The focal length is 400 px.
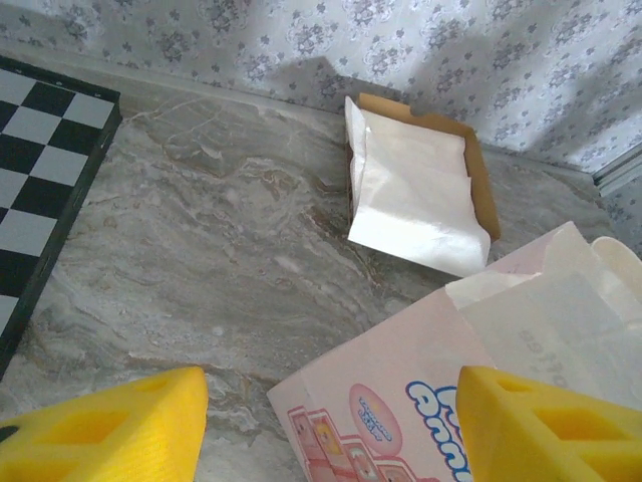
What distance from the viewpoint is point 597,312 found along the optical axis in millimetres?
220

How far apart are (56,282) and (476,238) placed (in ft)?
1.612

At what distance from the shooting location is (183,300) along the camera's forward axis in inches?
16.40

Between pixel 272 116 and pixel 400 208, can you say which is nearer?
pixel 400 208

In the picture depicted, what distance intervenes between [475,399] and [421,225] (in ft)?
1.415

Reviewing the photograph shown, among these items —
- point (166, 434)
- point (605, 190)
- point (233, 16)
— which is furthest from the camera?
point (605, 190)

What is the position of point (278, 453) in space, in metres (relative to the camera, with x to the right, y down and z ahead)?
(-0.046, 0.207, 0.382)

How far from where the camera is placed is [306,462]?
36.7 centimetres

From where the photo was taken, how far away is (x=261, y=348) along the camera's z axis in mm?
423

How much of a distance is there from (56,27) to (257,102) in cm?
26.6

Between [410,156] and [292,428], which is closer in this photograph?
[292,428]

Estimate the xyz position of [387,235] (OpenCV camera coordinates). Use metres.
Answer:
(0.076, -0.008, 0.487)

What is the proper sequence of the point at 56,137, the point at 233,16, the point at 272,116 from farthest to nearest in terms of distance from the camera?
the point at 272,116, the point at 233,16, the point at 56,137

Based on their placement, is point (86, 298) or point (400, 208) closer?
point (86, 298)

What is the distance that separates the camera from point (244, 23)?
1.676ft

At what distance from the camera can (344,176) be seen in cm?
57.9

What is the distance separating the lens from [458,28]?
1.770 feet

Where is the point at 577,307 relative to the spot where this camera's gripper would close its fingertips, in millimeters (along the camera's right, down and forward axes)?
(145, 3, 134)

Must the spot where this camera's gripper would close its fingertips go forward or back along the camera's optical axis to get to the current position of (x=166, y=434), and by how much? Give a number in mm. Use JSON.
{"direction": "back", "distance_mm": 21}

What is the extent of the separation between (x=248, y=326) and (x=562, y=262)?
31.2cm

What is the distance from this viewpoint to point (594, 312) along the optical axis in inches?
8.72

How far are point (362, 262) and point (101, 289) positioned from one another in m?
0.303

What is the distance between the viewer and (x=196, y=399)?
3.42 inches

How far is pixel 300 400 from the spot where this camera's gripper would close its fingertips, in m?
0.255

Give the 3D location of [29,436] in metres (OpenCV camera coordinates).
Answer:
(-0.046, 0.030, 0.061)

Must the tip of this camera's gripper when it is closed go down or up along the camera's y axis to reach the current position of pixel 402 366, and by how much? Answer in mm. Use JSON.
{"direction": "down", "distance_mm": 29}

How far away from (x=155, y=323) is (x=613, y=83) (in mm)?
776
